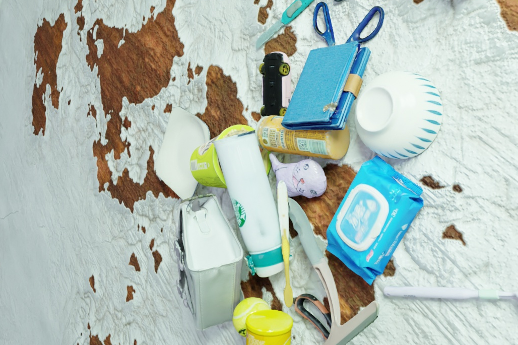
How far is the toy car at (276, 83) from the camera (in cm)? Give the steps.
Edge pixels: (274, 52), (276, 115)
Actual size ≈ 10.5 cm
Size in the image = √((276 - 274)² + (115 - 52)²) = 63 px
Focal length ≈ 460 px
Distance from the camera = focal length · actual size / size in the image = 460 · 10.5 / 63 = 76.7 cm
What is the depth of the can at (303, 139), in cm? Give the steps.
Edge pixels: (256, 130), (349, 145)
Actual size ≈ 14.4 cm
Size in the image = √((349 - 256)² + (145 - 130)²) = 94 px
Distance from the camera = focal length · actual size / size in the image = 460 · 14.4 / 94 = 70.5 cm
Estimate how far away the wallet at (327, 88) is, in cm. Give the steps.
Edge pixels: (342, 44), (312, 129)
Actual size ≈ 12.8 cm
Size in the image = √((342 - 312)² + (129 - 44)²) = 90 px
Distance from the camera = focal length · actual size / size in the image = 460 · 12.8 / 90 = 65.4 cm
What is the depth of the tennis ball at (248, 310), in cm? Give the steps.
Edge pixels: (263, 299), (235, 329)
Actual size ≈ 6.6 cm
Size in the image = √((263 - 235)² + (329 - 299)²) = 41 px
Distance from the camera = focal length · actual size / size in the image = 460 · 6.6 / 41 = 74.0 cm
